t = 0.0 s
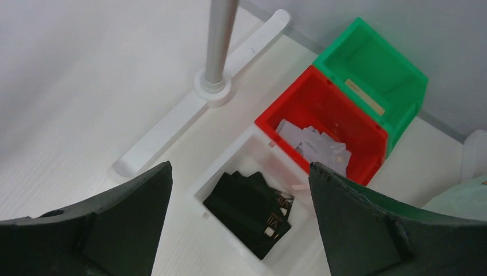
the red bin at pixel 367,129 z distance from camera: 341 mm
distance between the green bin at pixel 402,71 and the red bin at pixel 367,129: 132 mm
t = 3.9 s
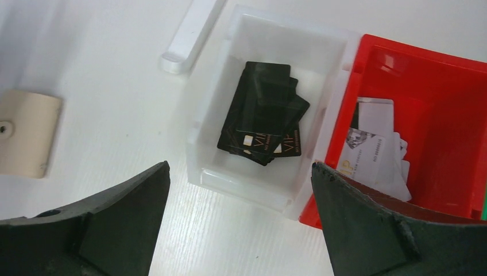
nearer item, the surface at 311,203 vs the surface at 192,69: The surface at 311,203
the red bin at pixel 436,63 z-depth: 212 mm
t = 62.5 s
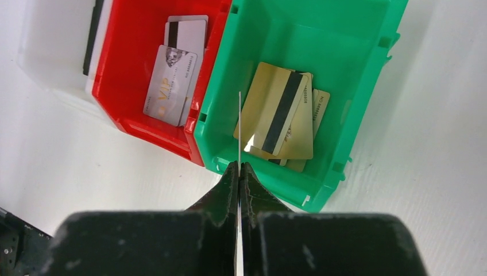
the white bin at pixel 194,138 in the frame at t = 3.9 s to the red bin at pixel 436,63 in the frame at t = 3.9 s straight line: 219 mm
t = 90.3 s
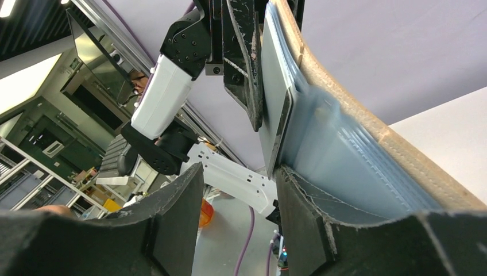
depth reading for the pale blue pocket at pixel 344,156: 86 mm
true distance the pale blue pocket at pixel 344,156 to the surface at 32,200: 3797 mm
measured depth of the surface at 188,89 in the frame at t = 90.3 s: 347 mm
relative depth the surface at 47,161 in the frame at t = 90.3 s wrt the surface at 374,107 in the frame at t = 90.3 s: 3624 mm
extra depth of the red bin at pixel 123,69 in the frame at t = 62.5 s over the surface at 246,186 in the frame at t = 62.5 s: 156 mm
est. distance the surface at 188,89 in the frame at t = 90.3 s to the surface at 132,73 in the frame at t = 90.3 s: 445 mm
